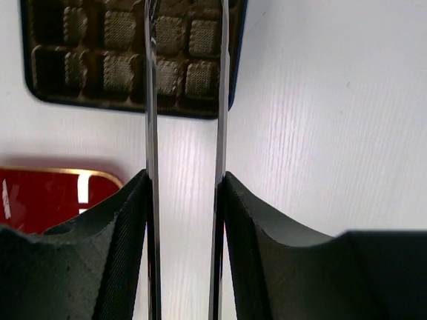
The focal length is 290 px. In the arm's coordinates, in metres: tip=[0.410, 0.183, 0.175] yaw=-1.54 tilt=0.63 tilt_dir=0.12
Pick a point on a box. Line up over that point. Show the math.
Box: pixel (123, 38)
Spot straight below the gripper: (198, 122)
Error right in the picture ≈ -0.064 m
Error up in the picture ≈ 0.079 m
Picture right, in the arm's axes = (cos(yaw), sin(yaw)) = (cos(-1.54), sin(-1.54)) = (0.031, -1.000)
Picture up, in the arm's axes = (-sin(yaw), cos(yaw)) = (1.000, 0.031)
Move = error right × picture right + error up × picture up = -0.064 × (0.031, -1.000) + 0.079 × (1.000, 0.031) = (0.077, 0.066) m
New position = tip + move = (0.410, 0.183) + (0.077, 0.066) = (0.487, 0.249) m
Length of the move = √(0.077² + 0.066²) = 0.101 m
Lined up before moving (within 0.02 m)? 0.101 ≥ 0.02, so no
